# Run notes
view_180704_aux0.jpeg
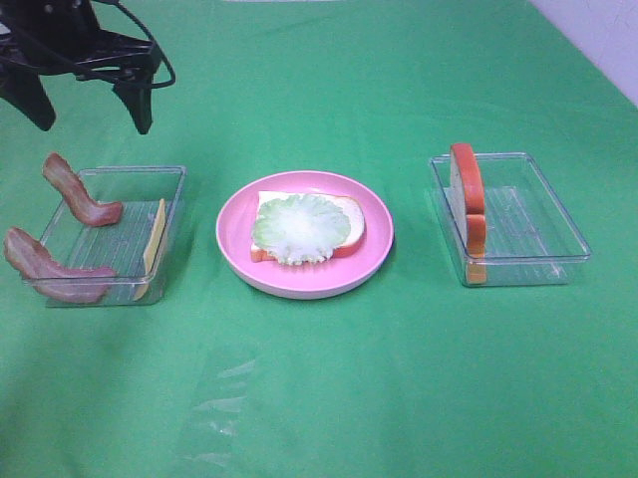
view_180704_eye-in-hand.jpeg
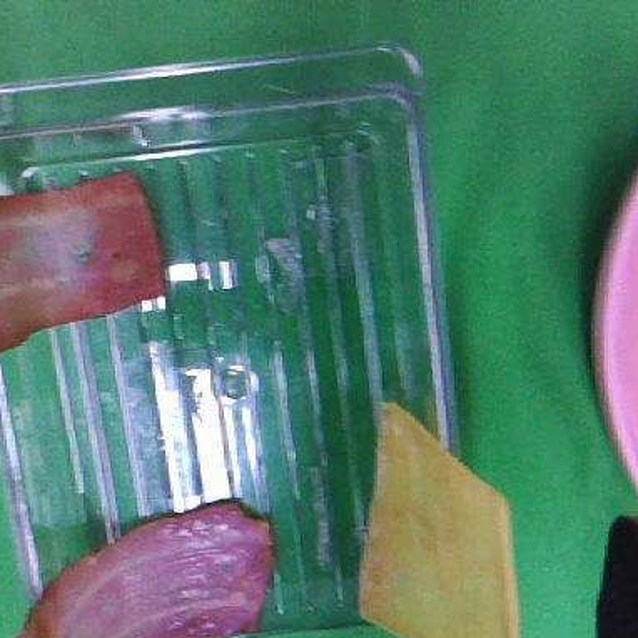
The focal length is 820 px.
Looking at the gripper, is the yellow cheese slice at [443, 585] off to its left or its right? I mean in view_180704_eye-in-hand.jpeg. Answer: Right
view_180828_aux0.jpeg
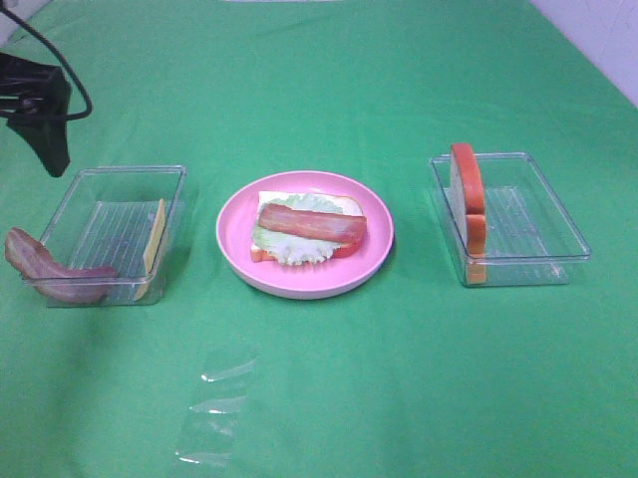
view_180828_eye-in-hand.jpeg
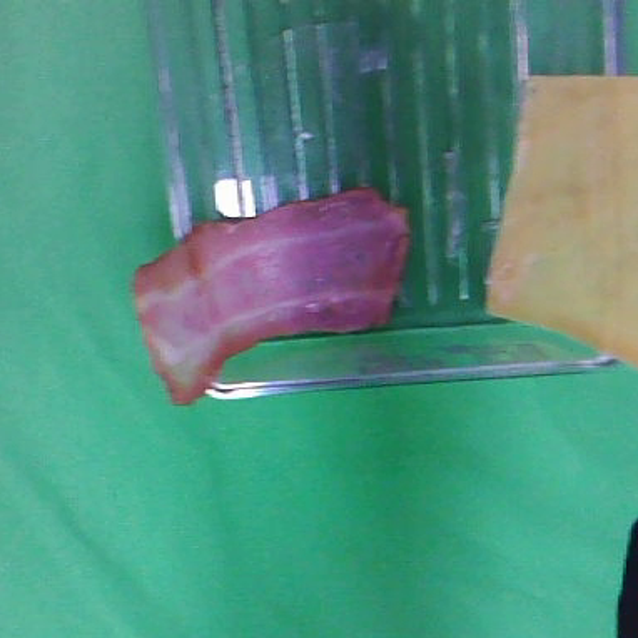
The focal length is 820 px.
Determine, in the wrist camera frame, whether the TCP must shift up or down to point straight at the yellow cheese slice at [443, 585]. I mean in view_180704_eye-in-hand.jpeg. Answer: Down
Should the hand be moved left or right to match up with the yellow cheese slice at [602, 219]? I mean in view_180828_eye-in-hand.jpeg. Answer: Right
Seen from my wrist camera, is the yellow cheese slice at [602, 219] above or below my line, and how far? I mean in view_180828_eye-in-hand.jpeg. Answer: Up by 2.5 cm
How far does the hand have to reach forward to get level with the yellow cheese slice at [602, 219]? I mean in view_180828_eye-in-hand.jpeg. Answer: 14.3 cm
